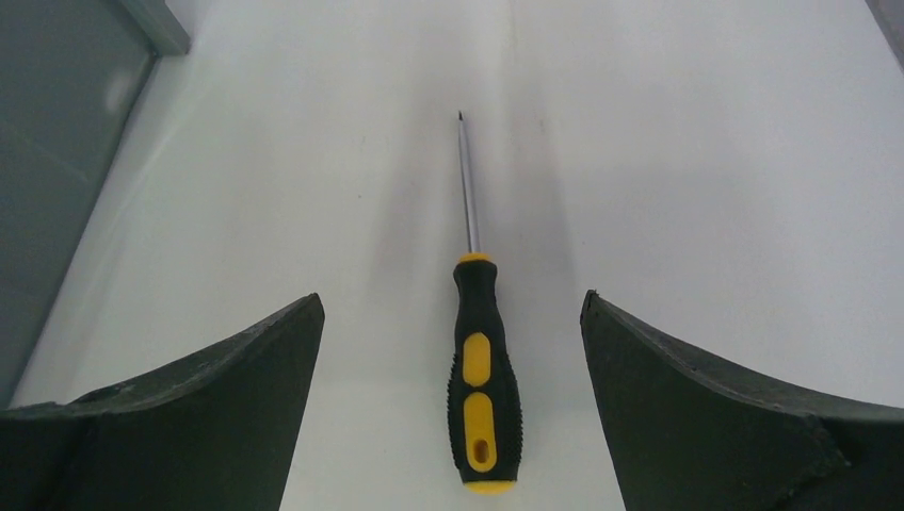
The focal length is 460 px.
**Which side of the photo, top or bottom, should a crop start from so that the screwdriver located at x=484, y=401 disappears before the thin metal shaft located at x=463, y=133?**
Bottom

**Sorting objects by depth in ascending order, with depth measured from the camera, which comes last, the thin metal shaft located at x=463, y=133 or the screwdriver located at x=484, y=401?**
The thin metal shaft

